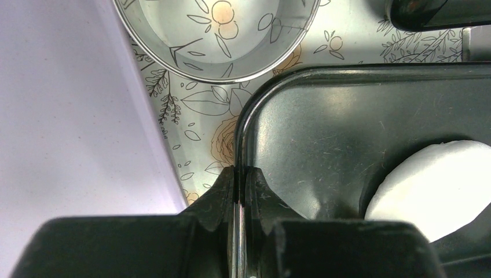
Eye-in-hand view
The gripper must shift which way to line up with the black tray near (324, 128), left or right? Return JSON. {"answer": "right"}
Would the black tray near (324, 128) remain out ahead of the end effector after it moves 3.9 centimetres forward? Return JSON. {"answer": false}
